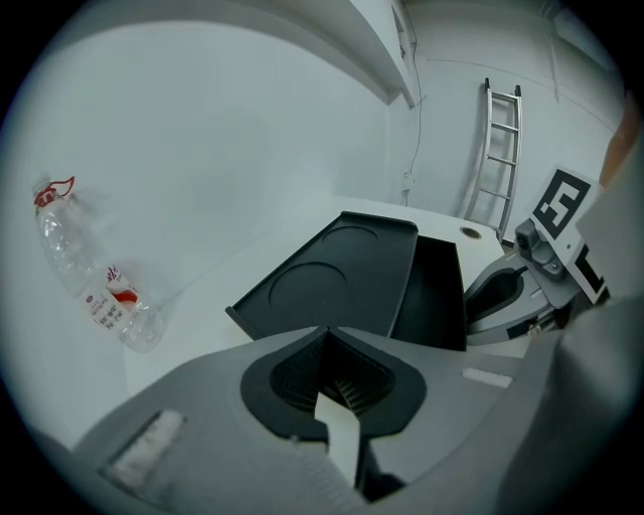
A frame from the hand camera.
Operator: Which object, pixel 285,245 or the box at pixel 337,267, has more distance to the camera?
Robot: pixel 285,245
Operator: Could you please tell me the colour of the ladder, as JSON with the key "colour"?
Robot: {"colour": "silver"}
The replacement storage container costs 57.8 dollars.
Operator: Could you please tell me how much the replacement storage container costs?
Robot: The replacement storage container costs 57.8 dollars.
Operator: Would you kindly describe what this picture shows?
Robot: A fisheye view from a gripper shows a white table against a white wall, with a black container, a clear plastic bottle and a second gripper device around it, and a ladder in the background.
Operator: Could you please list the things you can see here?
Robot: I can see a plastic bottle, a black container, a white table, a ladder, grippers and black-and-white square markers.
